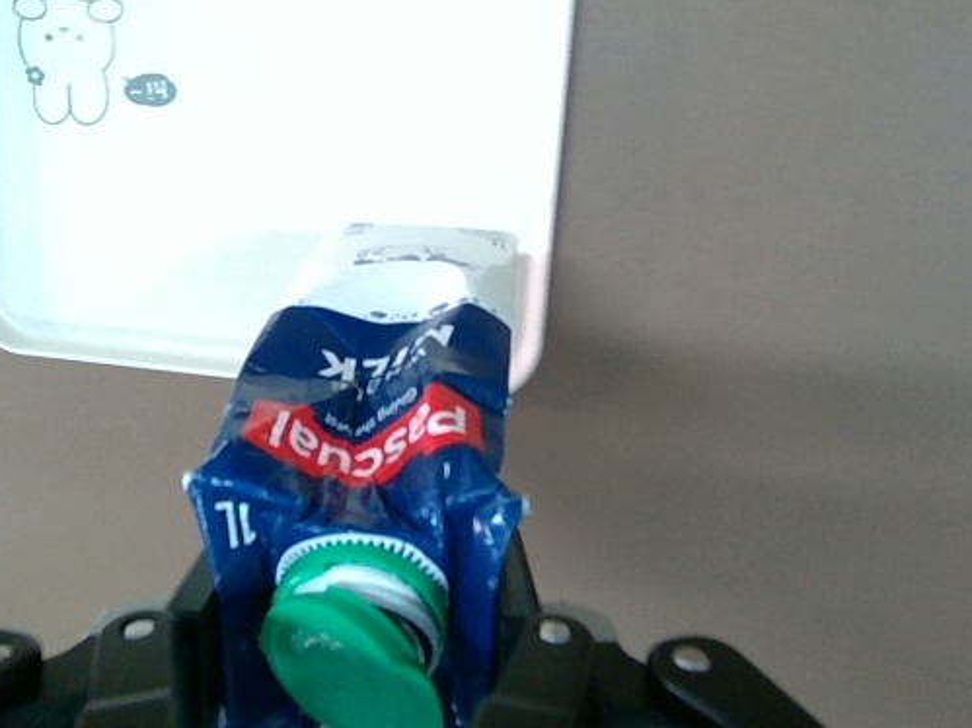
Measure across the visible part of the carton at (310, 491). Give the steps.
Real size ≈ 5.5 cm
Edge pixels: (187, 491), (511, 491)
Apparent size = 511 - 187 = 324 px
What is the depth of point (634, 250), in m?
0.348
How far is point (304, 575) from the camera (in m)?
0.121
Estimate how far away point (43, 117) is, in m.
0.381
